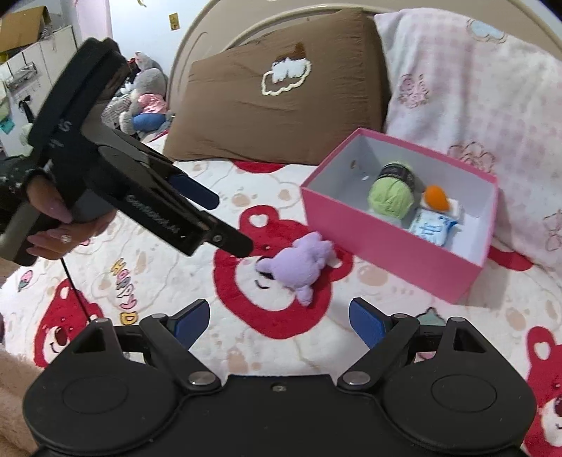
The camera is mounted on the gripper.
> depth check: the surface at (296,337) vs the surface at (269,172), which is farther
Use a full sentence.
Of the surface at (296,337) and the surface at (269,172), the one farther from the camera is the surface at (269,172).
> Is the surface at (479,240) nearer the camera than the surface at (81,86), or is it the reverse? Use a full sentence.
Checking the surface at (479,240) against the surface at (81,86), the one with less depth is the surface at (81,86).
> What distance separates the surface at (428,307) from the camera? No need to be exact. Use a full sentence.
The surface at (428,307) is at a depth of 34 centimetres.
> Distance of the surface at (349,341) from the lens? No need to be exact. Use a full sentence.
Looking through the camera, the surface at (349,341) is about 33 centimetres away.
